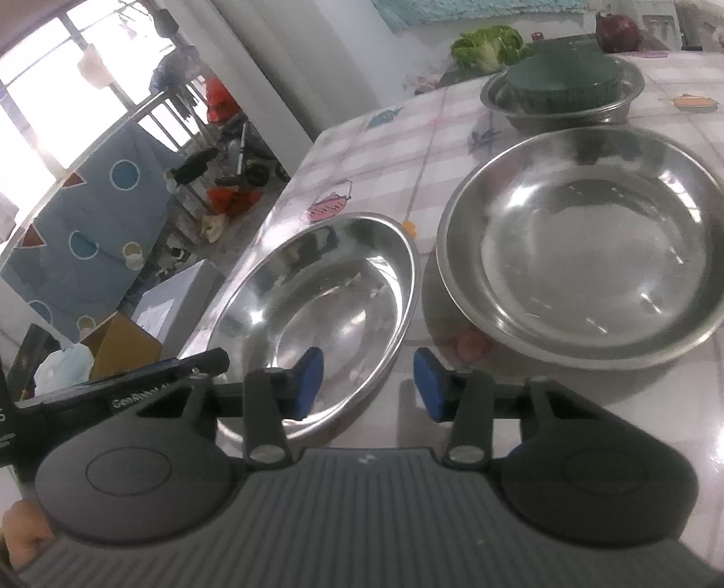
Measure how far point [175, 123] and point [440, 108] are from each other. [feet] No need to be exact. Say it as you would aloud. Eight feet
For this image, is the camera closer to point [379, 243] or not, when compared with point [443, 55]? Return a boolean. True
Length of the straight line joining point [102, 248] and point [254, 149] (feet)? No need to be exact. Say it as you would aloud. Four feet
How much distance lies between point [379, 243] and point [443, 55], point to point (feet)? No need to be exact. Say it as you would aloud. Seven feet
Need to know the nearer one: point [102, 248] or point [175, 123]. Point [102, 248]
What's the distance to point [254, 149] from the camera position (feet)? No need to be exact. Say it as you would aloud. Six feet
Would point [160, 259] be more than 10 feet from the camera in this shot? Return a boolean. False
